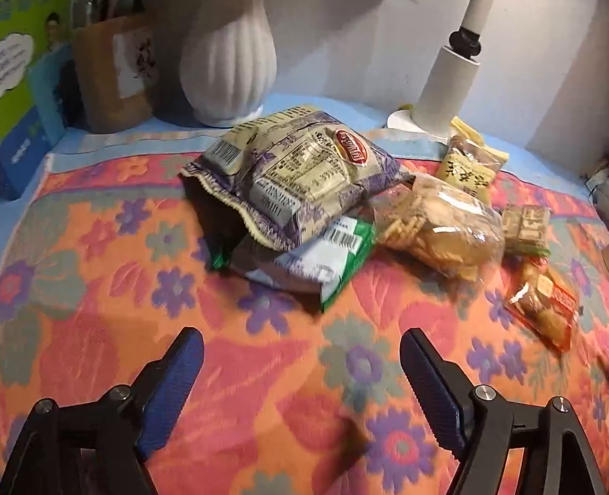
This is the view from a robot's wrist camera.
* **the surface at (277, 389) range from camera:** 126 millimetres
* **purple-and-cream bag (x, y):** (296, 173)
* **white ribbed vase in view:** yes
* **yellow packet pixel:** (471, 164)
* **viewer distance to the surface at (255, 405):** 120 millimetres
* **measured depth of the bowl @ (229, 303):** bowl not visible
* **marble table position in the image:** marble table not found
